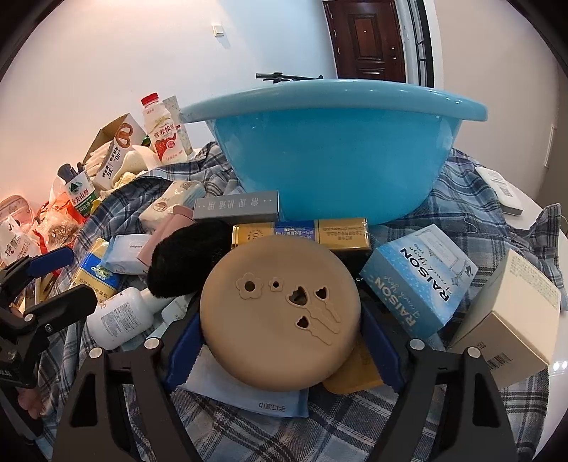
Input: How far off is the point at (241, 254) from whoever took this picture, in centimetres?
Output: 10.6 cm
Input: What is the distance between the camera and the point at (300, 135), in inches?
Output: 4.2 in
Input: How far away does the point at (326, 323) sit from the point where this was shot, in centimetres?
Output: 9.4 cm
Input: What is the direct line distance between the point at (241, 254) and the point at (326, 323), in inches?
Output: 2.1 in
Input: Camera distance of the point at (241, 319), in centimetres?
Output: 9.2 cm
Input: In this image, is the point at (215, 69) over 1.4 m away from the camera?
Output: Nope
